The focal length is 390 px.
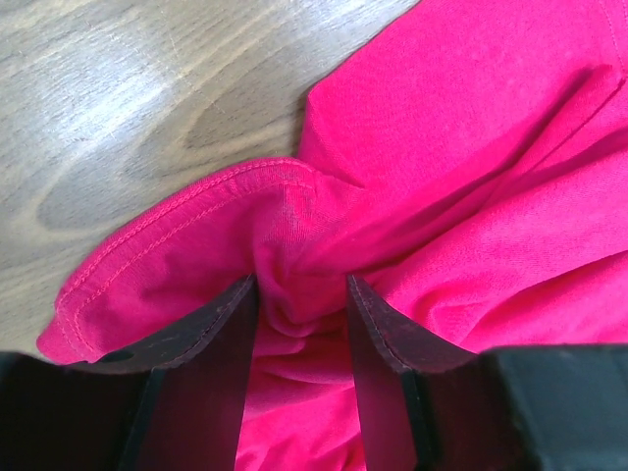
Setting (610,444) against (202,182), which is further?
(202,182)

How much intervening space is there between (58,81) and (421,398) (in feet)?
0.44

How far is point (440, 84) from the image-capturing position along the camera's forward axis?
0.15m

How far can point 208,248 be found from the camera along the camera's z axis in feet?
0.47

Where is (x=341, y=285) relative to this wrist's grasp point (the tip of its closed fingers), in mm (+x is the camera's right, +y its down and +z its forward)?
(16, 2, 6)

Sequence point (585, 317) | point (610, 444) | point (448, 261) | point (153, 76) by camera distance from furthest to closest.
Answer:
point (585, 317), point (448, 261), point (153, 76), point (610, 444)

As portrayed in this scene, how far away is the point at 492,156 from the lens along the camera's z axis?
0.530 ft

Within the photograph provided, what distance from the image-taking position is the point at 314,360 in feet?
0.50

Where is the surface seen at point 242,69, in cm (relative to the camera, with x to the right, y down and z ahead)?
(-2.5, -5.7, 12.7)

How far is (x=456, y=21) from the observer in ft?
0.45

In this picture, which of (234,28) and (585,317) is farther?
(585,317)

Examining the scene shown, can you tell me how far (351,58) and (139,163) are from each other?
82mm

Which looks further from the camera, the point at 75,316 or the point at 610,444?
the point at 75,316

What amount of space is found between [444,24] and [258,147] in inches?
3.19

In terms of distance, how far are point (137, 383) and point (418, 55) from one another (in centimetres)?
13.9

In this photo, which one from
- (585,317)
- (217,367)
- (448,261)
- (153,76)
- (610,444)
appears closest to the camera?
(610,444)

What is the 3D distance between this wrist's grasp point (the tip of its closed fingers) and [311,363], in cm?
3.3

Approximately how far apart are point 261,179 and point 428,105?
71mm

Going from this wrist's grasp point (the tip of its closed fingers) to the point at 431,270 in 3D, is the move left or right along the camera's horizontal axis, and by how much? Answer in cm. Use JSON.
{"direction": "right", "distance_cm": 5.0}

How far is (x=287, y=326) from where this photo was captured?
15.0 cm

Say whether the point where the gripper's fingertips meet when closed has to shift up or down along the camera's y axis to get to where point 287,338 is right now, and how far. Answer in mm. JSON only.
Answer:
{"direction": "down", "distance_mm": 23}

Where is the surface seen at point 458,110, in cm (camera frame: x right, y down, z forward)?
(5.6, -5.2, 15.2)

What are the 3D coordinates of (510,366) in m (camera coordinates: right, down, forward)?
(0.017, 0.011, 0.033)

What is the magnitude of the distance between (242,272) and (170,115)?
0.06m

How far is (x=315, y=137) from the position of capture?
0.14 m

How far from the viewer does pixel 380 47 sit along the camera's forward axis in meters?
0.14

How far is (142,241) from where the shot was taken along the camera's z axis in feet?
0.45
